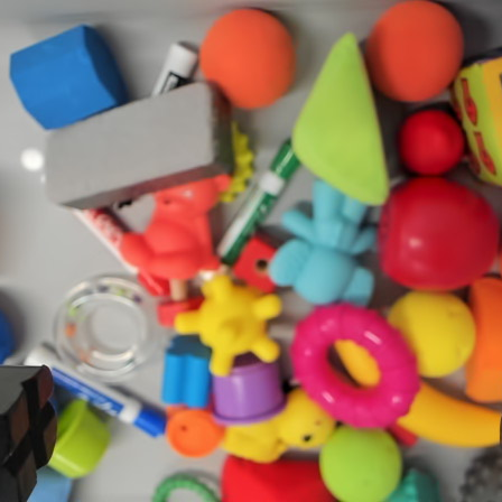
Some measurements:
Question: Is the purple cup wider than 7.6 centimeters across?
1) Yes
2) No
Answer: 2)

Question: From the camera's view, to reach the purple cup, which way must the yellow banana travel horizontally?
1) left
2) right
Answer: 1)

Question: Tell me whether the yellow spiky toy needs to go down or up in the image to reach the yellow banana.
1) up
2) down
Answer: 2)

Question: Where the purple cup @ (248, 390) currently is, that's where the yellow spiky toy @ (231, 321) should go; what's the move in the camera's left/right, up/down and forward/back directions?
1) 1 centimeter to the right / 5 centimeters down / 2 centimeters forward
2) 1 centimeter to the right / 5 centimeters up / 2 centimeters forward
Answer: 1)

